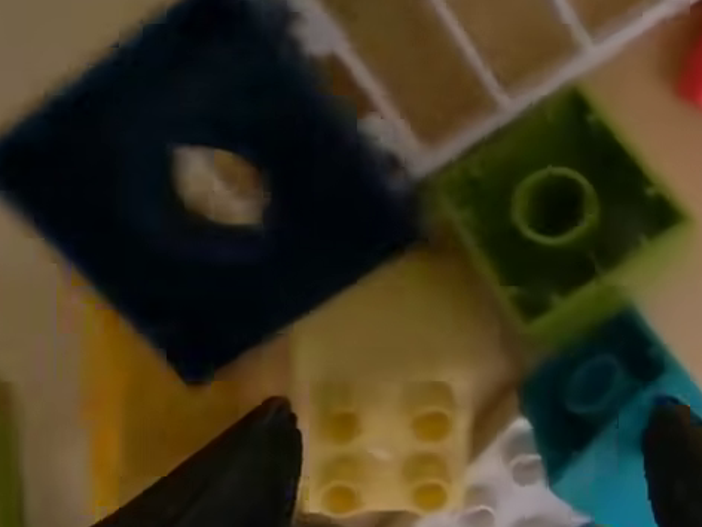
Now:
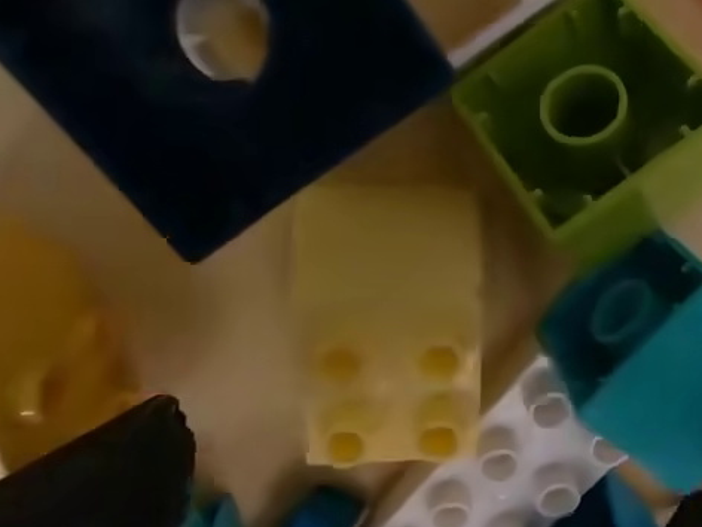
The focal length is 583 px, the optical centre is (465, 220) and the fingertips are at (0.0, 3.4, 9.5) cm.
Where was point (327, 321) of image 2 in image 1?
[327, 386]
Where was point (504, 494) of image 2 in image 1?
out of view
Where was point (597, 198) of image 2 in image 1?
[564, 298]
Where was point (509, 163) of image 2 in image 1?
[488, 256]
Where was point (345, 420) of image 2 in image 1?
[342, 475]
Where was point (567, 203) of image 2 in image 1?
[540, 294]
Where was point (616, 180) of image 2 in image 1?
[585, 275]
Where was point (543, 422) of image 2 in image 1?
[521, 480]
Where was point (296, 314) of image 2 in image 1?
[298, 380]
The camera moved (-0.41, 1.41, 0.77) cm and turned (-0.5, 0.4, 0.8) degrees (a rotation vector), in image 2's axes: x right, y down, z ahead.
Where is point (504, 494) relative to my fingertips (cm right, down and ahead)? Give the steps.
Same point in image 1: out of view, so can't triangulate
Depth by eye: about 12.3 cm
Right of the camera = (x - centre x) * depth / focal length = (504 - 465) * 12.3 / 583 = 0.8 cm
Down from the camera = (y - centre y) * depth / focal length = (494 - 220) * 12.3 / 583 = 5.8 cm
Offset = (right, down, depth) - fingertips = (0.8, 5.8, 12.3) - (0.0, 3.4, 9.5) = (0.8, 2.4, 2.8) cm
Would closing now pinch that exact spot? no
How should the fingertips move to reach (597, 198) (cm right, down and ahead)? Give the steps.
Same point in image 1: (564, 298)
Lens distortion: small
Corrected for the turn = (564, 298) rotated by (0.5, -0.4, -0.8) degrees = (561, 291)
Parallax in y = 291 - 198 = 93 px
Pixels from centre = 291 - 220 = 71 px
Depth = (focal length * move down - pixels from centre * move ahead) / parallax = (583 * 1.41 - 71 * 0.77) / 93 = (822.03 - 54.67) / 93 = 767.36 / 93 = 8.3 cm
Right of the camera = (x - centre x) * depth / focal length = (597 - 465) * 8.3 / 583 = 1.9 cm
Down from the camera = (y - centre y) * depth / focal length = (198 - 220) * 8.3 / 583 = -0.3 cm
Offset = (right, down, depth) - fingertips = (1.9, -0.3, 8.3) - (0.0, 3.4, 9.5) = (1.9, -3.7, -1.2) cm
Would closing now pinch that exact spot? no
